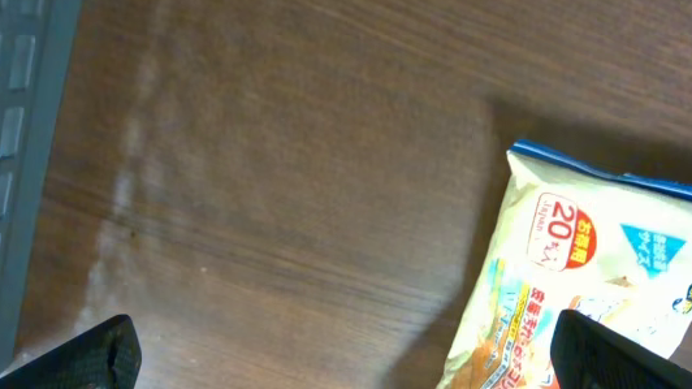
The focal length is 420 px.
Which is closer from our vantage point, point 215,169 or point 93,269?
point 215,169

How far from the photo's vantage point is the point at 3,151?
0.731ft

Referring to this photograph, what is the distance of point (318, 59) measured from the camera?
24.6cm

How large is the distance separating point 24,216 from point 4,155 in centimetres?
5.4

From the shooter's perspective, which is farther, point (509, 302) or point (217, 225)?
point (217, 225)

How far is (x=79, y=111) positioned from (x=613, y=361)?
296 mm

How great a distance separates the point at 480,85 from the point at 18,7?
0.790 feet

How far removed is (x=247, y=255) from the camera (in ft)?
0.907

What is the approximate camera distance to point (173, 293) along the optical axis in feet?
0.938

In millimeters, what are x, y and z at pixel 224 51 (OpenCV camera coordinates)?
(-72, -85, 248)

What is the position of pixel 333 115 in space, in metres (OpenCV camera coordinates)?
(-0.007, -0.048, 0.253)

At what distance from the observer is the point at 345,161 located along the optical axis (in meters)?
0.259

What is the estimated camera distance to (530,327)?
9.14 inches

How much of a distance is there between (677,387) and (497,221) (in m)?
0.201

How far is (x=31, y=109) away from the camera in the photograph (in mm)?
236

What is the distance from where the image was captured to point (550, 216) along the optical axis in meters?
0.220

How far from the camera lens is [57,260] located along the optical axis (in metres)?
0.286

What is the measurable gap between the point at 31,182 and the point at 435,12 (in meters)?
0.263

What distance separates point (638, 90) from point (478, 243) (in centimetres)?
12.7

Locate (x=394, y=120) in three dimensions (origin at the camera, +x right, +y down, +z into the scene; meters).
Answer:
(0.029, -0.044, 0.251)
